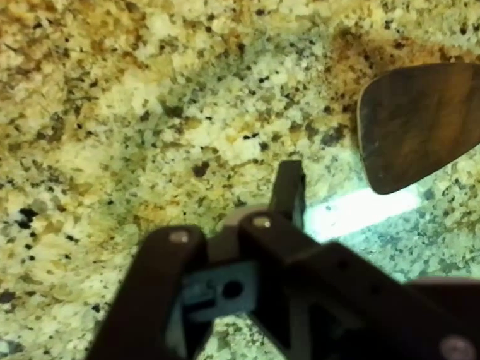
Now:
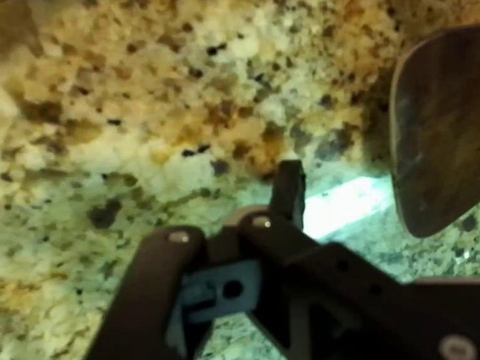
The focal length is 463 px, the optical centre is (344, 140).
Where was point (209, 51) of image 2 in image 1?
[259, 80]
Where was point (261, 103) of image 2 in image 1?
[288, 110]
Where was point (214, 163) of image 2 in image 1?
[260, 144]
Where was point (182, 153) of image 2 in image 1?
[243, 137]
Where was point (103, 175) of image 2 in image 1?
[201, 147]
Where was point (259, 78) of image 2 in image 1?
[287, 95]
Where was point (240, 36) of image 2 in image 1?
[277, 72]
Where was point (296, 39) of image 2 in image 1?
[309, 73]
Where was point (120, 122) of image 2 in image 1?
[211, 118]
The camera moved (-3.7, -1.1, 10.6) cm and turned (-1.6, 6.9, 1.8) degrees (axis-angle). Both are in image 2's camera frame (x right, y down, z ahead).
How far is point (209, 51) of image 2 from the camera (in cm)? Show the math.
Same point in image 1: (259, 80)
Lens distortion: small
Corrected for the turn = (259, 80) rotated by (1.6, -6.9, -1.8) degrees = (197, 68)
Disparity in y = 68 − 51 = 17 px
Pixels from centre = 68 − 140 = -72 px
Depth = (focal length × move down − pixels from centre × move ahead) / disparity = (463 × (-1.1) − (-72) × 10.6) / 17 = (-509.3 − (-763.2)) / 17 = 253.9 / 17 = 14.9 cm
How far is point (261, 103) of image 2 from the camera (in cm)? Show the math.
Same point in image 1: (288, 110)
Lens distortion: small
Corrected for the turn = (288, 110) rotated by (1.6, -6.9, -1.8) degrees = (229, 99)
Disparity in x = 229 − 261 = -32 px
Pixels from centre = 229 − 344 = -115 px
Depth = (focal length × move right − pixels from centre × move ahead) / disparity = (463 × (-3.7) − (-115) × 10.6) / (-32) = (-1713.1 − (-1219)) / (-32) = -494.1 / (-32) = 15.4 cm
